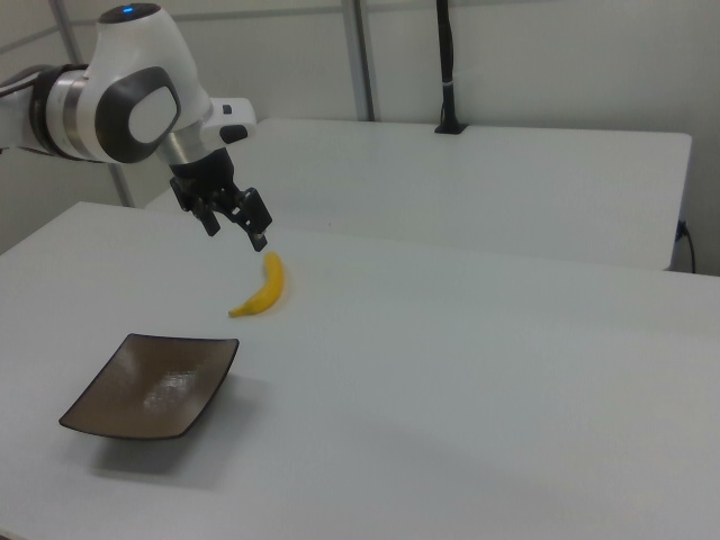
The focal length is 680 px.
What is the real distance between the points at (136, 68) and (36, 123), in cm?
12.6
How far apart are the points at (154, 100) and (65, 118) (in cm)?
9.3
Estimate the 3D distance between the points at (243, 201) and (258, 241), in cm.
8.2
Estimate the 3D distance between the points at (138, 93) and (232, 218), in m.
0.241
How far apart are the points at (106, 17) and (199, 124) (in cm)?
15.0
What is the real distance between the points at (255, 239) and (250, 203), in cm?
7.1
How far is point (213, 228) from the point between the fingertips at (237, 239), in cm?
4.5
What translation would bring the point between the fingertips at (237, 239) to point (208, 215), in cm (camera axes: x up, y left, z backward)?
3.4, 4.2, -0.1
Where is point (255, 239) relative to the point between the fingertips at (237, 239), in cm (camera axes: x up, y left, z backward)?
-0.2, -3.3, 4.5
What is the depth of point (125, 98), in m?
0.701
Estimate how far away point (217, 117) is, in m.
0.827
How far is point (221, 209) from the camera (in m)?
0.912
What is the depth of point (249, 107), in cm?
85.3
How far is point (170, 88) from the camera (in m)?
0.746
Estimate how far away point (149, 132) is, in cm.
72.9
